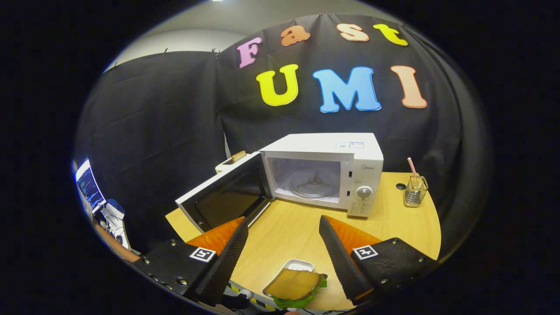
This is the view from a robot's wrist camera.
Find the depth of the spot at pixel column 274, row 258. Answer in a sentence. In camera coordinates, the spot at pixel column 274, row 258 has a depth of 29.7 centimeters.
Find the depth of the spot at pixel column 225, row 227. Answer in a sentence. In camera coordinates, the spot at pixel column 225, row 227 has a depth of 11.0 centimeters.
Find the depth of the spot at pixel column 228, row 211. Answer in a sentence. In camera coordinates, the spot at pixel column 228, row 211 has a depth of 36.1 centimeters.
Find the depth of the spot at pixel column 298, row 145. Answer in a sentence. In camera coordinates, the spot at pixel column 298, row 145 has a depth of 47.4 centimeters.
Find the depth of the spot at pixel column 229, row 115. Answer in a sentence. In camera coordinates, the spot at pixel column 229, row 115 has a depth of 108.4 centimeters.
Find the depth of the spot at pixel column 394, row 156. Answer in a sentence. In camera coordinates, the spot at pixel column 394, row 156 has a depth of 62.2 centimeters.
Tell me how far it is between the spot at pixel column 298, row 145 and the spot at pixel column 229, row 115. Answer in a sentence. The 3D distance between the spot at pixel column 298, row 145 and the spot at pixel column 229, row 115 comes to 88.3 centimeters.
